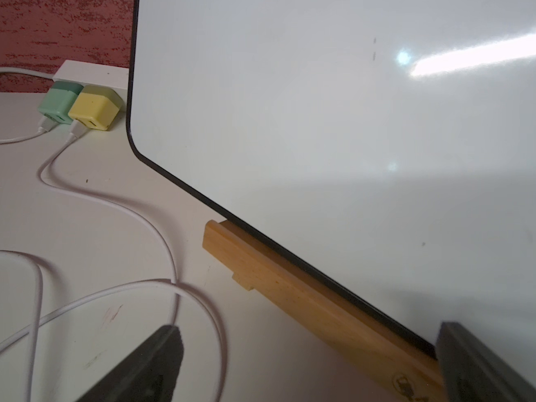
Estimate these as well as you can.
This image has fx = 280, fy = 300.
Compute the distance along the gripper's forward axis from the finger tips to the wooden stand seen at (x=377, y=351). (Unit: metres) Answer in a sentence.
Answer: The along-axis distance from the fingertips to the wooden stand seen at (x=377, y=351) works out to 0.020 m.
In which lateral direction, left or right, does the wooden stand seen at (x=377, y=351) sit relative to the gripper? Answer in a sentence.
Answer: The side of the gripper that the wooden stand seen at (x=377, y=351) is on is the right.
